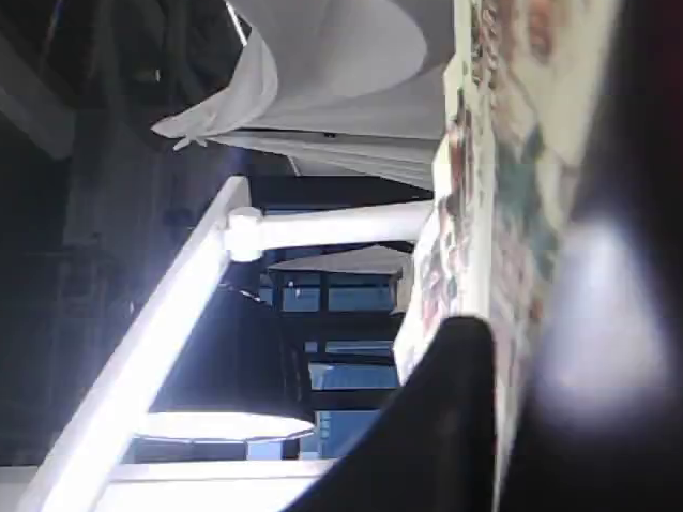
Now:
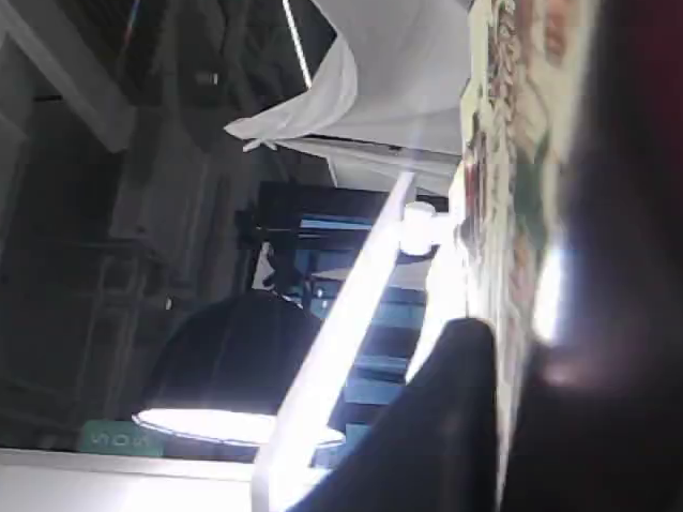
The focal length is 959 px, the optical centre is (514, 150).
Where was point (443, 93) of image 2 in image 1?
[376, 79]
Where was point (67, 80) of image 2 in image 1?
[1, 90]
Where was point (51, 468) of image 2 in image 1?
[28, 483]
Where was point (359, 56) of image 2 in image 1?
[275, 47]
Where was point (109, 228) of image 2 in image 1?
[62, 236]
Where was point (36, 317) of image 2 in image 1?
out of view
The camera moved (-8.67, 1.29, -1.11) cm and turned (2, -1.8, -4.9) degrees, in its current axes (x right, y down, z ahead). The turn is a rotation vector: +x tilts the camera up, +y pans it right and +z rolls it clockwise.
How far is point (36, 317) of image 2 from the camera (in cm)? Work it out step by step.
Same point in image 1: out of view, so can't triangulate
Depth: about 435.3 cm
